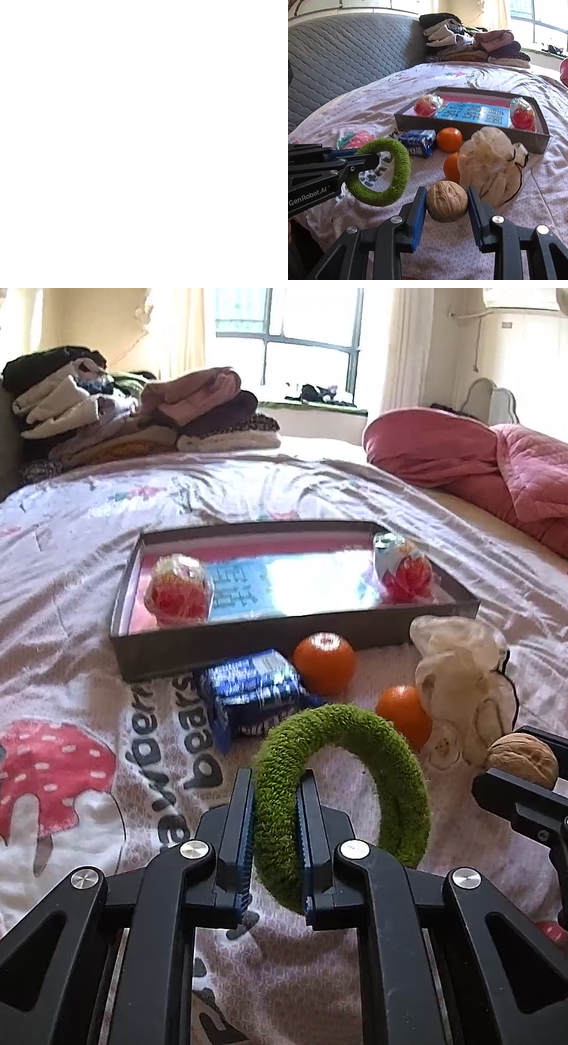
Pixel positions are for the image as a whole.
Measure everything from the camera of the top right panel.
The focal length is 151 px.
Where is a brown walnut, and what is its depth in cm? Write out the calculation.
Position in the image: (447, 201)
Edge pixels: (426, 202), (468, 202)
Size in the image = 468 - 426 = 42 px
True size ≈ 3.0 cm
Distance = focal length · true size / size in the image = 151 · 3.0 / 42 = 10.8 cm
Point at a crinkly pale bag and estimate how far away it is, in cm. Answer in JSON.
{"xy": [488, 162], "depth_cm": 15.5}
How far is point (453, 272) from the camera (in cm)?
10.4
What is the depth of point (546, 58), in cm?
192.1
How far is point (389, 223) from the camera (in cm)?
7.3
